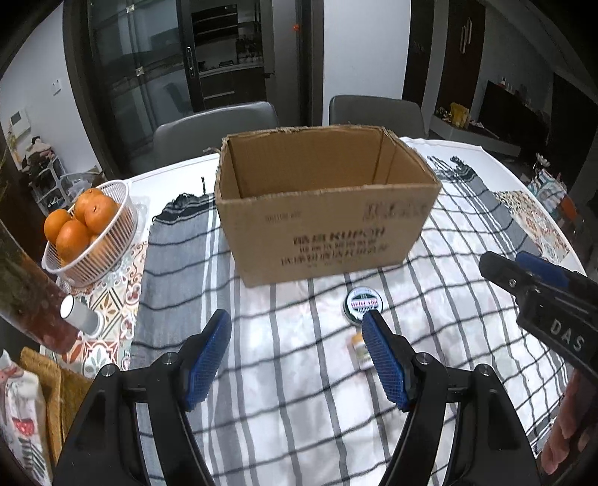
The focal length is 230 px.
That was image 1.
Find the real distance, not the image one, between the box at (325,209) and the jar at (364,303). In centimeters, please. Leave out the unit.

12.8

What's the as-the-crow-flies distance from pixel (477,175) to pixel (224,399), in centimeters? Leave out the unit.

74.8

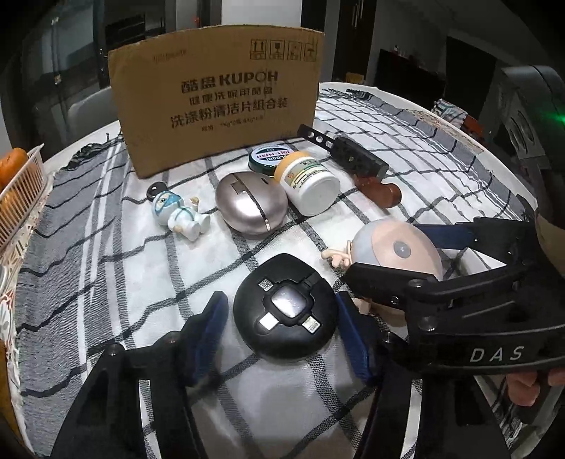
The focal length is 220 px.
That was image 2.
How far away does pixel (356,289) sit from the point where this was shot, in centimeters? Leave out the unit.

11.3

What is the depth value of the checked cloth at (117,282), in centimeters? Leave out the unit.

12.1

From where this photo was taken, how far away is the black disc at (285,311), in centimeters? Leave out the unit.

9.7

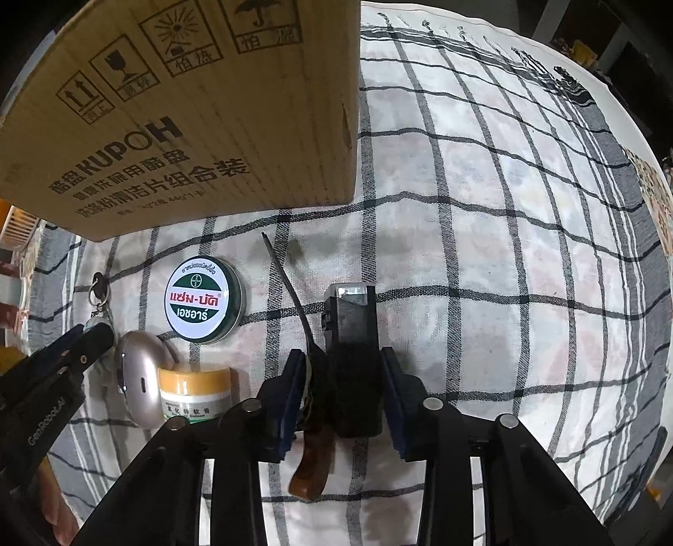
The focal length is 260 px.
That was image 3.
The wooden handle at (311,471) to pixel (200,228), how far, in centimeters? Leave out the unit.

15.4

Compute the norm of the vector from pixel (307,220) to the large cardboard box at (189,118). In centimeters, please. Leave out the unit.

9.2

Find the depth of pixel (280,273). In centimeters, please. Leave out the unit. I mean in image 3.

14.1

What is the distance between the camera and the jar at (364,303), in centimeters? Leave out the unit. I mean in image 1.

26.4

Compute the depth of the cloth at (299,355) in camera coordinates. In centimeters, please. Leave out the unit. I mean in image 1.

24.5

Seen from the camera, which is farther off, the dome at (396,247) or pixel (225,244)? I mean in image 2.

pixel (225,244)

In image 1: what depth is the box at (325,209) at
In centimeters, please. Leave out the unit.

20.3

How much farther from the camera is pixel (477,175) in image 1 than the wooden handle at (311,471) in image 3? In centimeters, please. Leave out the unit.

37.6

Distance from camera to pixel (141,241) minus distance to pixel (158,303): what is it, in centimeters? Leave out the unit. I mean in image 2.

2.9

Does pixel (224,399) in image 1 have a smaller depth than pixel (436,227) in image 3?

No.

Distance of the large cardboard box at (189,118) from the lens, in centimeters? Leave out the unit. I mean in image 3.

6.2

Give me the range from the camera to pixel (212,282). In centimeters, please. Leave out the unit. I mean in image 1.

30.5

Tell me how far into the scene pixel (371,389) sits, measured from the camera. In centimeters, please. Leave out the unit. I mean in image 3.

10.6

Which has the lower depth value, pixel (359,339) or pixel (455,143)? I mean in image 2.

pixel (359,339)

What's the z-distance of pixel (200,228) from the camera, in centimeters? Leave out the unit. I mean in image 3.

14.9

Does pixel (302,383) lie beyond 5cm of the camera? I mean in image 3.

Yes.

